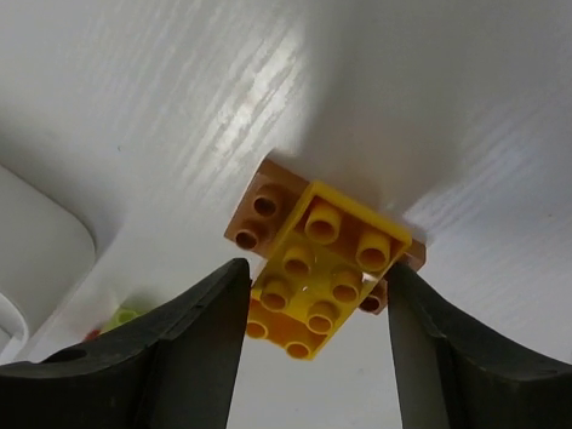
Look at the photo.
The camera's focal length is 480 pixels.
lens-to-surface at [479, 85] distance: 12.8 cm
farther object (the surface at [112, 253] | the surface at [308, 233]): the surface at [112, 253]
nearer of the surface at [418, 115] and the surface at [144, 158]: the surface at [418, 115]
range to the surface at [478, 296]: 16.8 cm
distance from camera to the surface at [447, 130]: 13.7 cm
